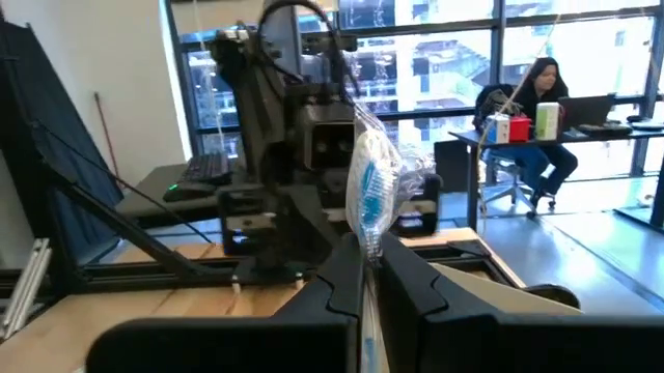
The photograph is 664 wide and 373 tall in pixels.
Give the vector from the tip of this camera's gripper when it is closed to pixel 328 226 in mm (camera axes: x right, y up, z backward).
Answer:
(-17, -8, -113)

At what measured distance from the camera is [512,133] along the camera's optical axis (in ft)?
6.65

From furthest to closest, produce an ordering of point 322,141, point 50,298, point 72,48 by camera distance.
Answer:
point 72,48, point 50,298, point 322,141

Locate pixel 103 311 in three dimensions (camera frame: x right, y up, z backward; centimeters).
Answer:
(-37.1, -19.9, -52.5)

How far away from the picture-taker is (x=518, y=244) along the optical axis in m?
2.51

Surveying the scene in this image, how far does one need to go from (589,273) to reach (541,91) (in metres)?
1.20

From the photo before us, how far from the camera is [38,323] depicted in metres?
0.51

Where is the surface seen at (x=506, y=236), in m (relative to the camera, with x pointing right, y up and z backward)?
(1.328, -0.404, -2.640)

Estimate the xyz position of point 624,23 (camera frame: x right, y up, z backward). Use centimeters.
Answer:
(276.1, 157.1, -322.4)

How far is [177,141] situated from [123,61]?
0.87 m

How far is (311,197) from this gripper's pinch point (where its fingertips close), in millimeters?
141

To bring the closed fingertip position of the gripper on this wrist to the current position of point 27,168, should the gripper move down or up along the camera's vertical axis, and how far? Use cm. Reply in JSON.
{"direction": "up", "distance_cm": 4.5}

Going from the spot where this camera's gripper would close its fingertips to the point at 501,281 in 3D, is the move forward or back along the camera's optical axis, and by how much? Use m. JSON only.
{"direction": "forward", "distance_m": 0.393}

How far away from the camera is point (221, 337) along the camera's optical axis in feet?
0.11

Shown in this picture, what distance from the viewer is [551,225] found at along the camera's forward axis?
277.6cm

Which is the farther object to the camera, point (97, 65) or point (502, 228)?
point (97, 65)

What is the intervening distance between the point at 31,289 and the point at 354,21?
3.38 m

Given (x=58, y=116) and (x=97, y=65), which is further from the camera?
(x=97, y=65)

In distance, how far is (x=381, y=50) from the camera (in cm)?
337.7

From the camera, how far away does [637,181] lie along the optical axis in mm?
3438

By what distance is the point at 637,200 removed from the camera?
3.00 m

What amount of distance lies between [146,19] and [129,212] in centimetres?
304.9

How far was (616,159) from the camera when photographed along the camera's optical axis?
3.46 meters

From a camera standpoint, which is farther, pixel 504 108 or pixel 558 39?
pixel 558 39

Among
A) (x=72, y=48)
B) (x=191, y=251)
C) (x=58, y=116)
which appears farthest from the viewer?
(x=72, y=48)

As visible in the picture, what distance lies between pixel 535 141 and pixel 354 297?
229.7cm

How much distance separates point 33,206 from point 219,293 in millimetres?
319
